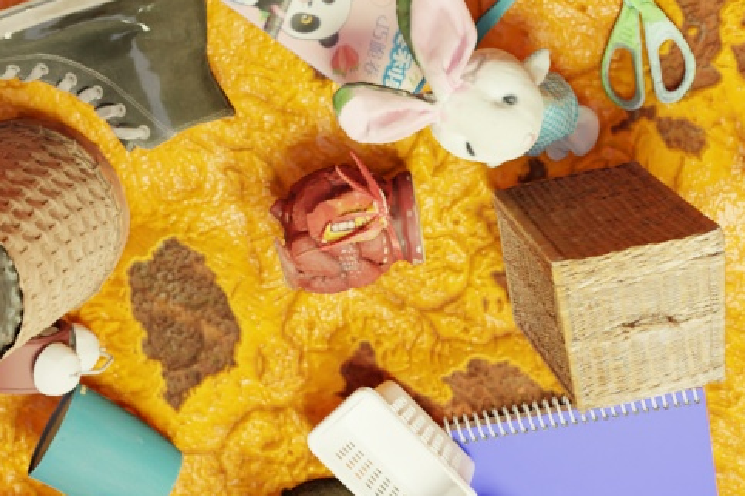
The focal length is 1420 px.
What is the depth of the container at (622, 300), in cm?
99.6
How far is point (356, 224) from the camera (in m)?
0.992
